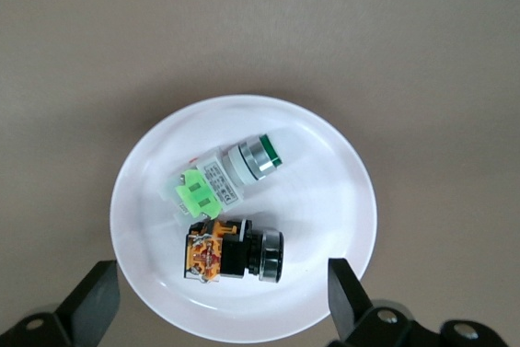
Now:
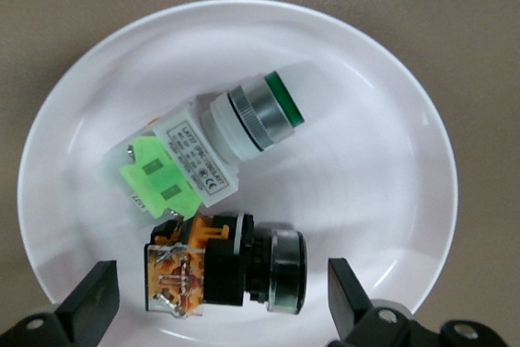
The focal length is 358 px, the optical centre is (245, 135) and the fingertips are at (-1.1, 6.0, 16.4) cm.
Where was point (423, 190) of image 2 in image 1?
[358, 208]
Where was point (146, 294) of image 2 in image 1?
[185, 267]
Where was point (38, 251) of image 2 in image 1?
[118, 238]
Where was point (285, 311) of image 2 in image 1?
[270, 280]
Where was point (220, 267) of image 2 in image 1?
[231, 249]
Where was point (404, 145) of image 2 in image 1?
[345, 180]
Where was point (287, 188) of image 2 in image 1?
[273, 202]
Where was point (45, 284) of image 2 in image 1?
[119, 259]
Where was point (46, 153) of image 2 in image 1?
[128, 179]
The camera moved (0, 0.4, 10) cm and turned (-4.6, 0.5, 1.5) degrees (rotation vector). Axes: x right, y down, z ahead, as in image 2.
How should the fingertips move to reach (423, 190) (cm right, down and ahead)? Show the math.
In image 1: (358, 208)
Lens distortion: small
With the camera's turn undone = (358, 208) rotated by (4.6, -0.5, -1.5) degrees = (355, 175)
Disparity in x = 355 - 423 = -68 px
Pixels from centre = 355 - 245 = 110 px
Depth = (focal length * move right - pixels from centre * move ahead) / disparity = (358 * 0 - 110 * 10) / (-68) = (0 - 1100) / (-68) = -1100 / (-68) = 16.2 cm
Right of the camera = (x - centre x) * depth / focal length = (423 - 245) * 16.2 / 358 = 8.1 cm
Down from the camera = (y - centre y) * depth / focal length = (190 - 135) * 16.2 / 358 = 2.5 cm
From the fingertips = (right, down, depth) - fingertips = (8.1, 2.5, 16.2) - (-1.1, 6.0, 16.4) = (9.2, -3.5, -0.2) cm
Between the fingers? no
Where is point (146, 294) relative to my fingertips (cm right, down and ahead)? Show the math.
In image 1: (185, 267)
Lens distortion: small
With the camera's turn undone = (185, 267) rotated by (4.6, -0.5, -1.5) degrees = (186, 237)
Disparity in y = 237 - 294 = -57 px
Pixels from centre = 237 - 135 = 102 px
Depth = (focal length * move down - pixels from centre * move ahead) / disparity = (358 * 0.4 - 102 * 10) / (-57) = (143.2 - 1020) / (-57) = -876.8 / (-57) = 15.4 cm
Right of the camera = (x - centre x) * depth / focal length = (146 - 245) * 15.4 / 358 = -4.3 cm
Down from the camera = (y - centre y) * depth / focal length = (294 - 135) * 15.4 / 358 = 6.8 cm
From the fingertips = (right, down, depth) - fingertips = (-4.3, 6.8, 15.4) - (-1.1, 6.0, 16.4) = (-3.2, 0.8, -1.0) cm
Between the fingers? maybe
